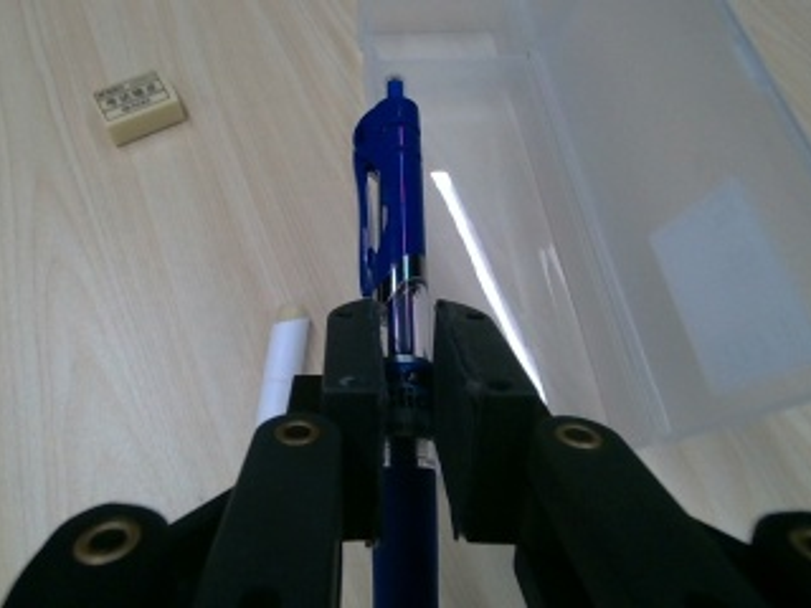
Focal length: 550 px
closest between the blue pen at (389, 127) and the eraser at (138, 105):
blue pen
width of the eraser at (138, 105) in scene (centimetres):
3.0
